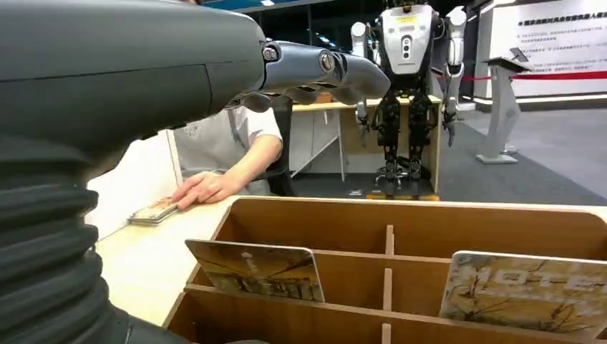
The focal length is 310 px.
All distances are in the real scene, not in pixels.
The estimated distance from pixel (x=203, y=289) to pixel (x=586, y=242) is 0.164 m.
The z-distance from the camera to pixel (x=228, y=323) is 0.140 m.
In camera coordinates, pixel (x=240, y=329) has a depth of 0.140 m.
A straight line from pixel (x=342, y=247) to pixel (x=254, y=317) would be 0.055 m long.
The camera sees pixel (x=227, y=307) at a depth of 0.134 m.
From the viewpoint of this photo, pixel (x=342, y=247) is 0.160 m away.
